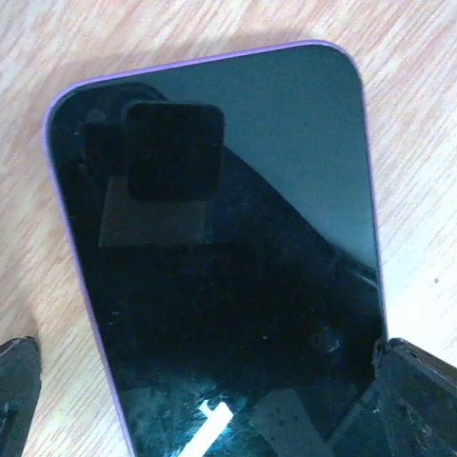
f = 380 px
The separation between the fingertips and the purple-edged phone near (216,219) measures 0.036 m.
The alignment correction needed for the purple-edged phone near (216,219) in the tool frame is 0.002 m right and 0.036 m up.
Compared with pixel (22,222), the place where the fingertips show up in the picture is lower.
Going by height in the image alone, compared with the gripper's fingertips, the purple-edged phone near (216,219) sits higher.
